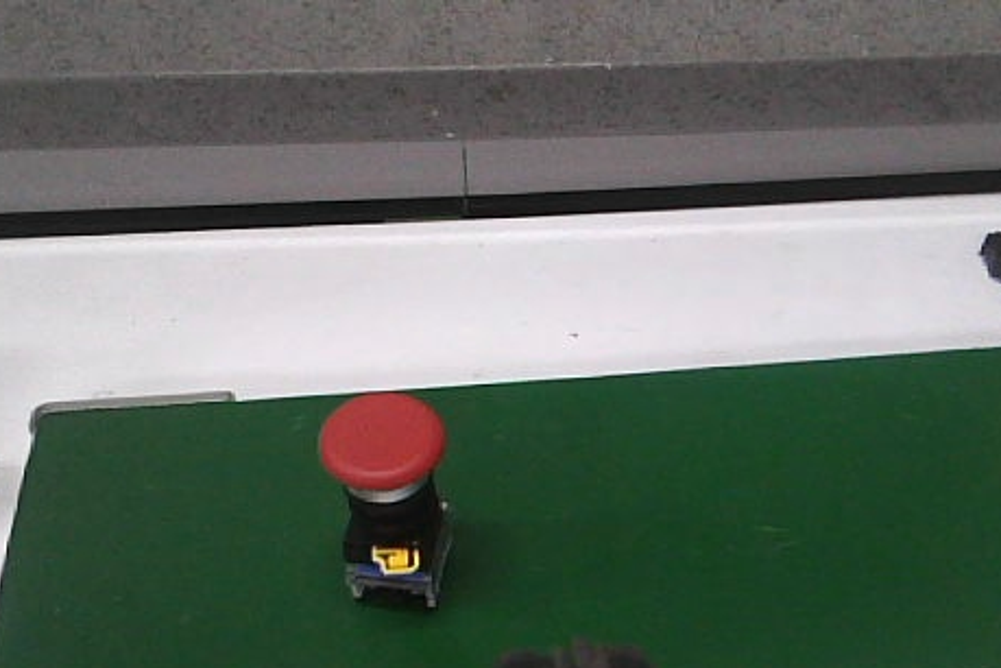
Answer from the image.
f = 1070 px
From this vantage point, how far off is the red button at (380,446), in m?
0.321
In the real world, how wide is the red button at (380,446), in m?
0.037
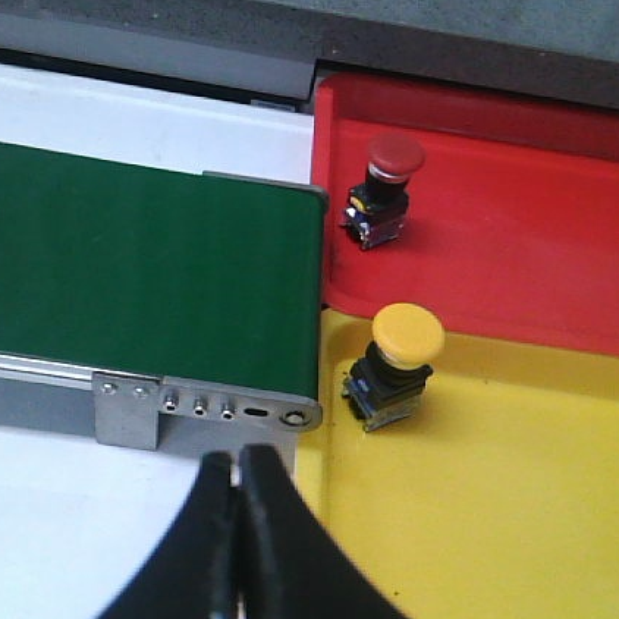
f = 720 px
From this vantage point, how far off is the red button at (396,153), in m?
0.462
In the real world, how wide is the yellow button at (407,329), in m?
0.036
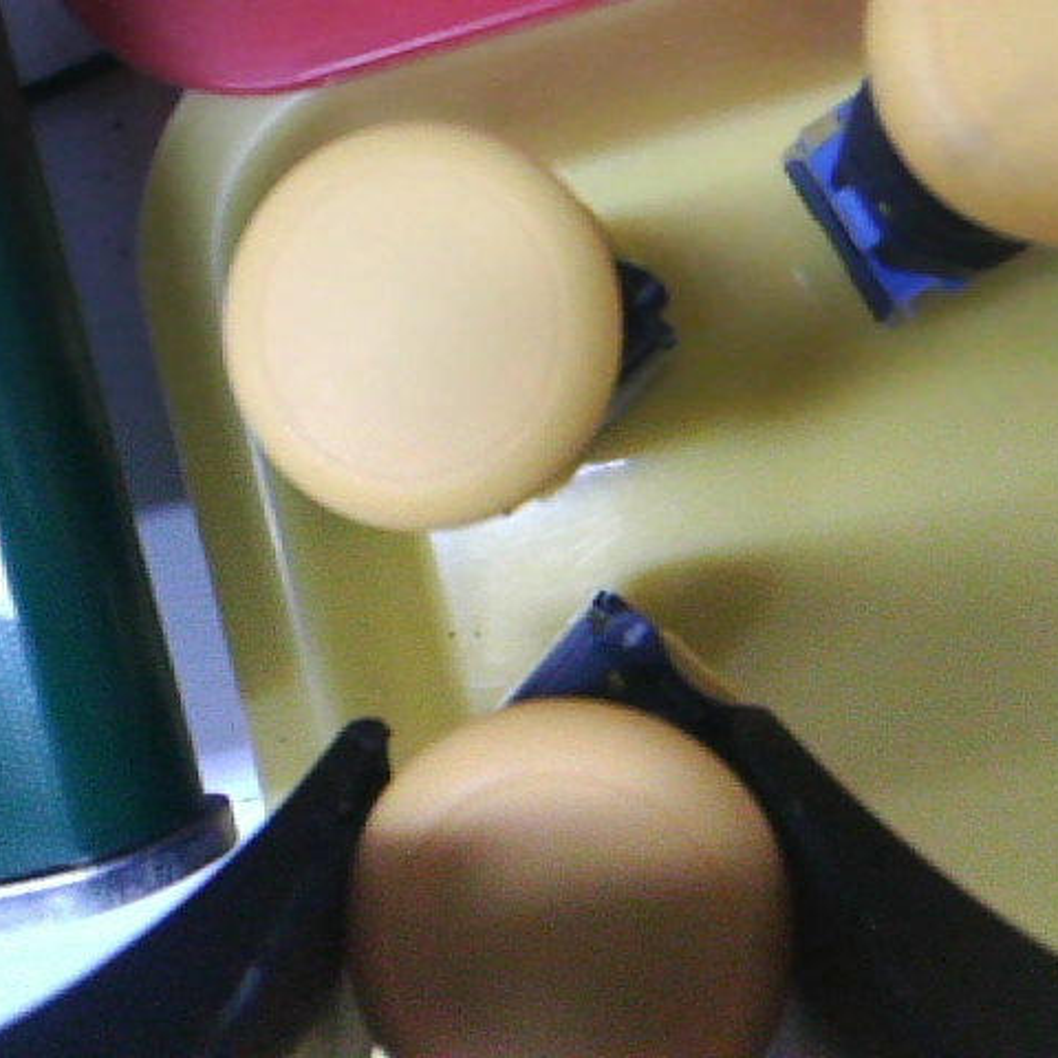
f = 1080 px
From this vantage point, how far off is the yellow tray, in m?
0.168
